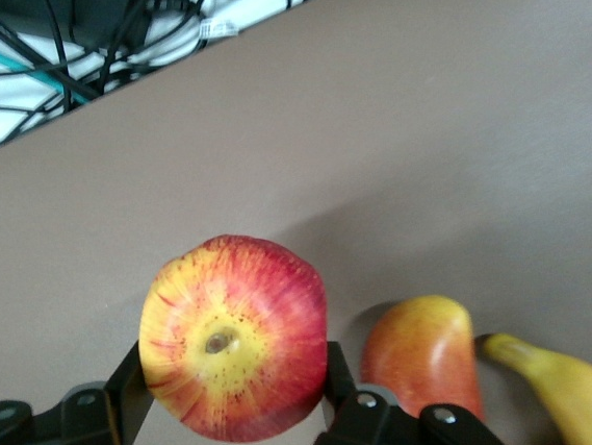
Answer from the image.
Along the camera's viewing axis, the apple at (232, 329) is 12.5 cm out.
The estimated depth of the banana from the camera is 22.5 cm.
The width of the apple at (232, 329) is 6.0 cm.
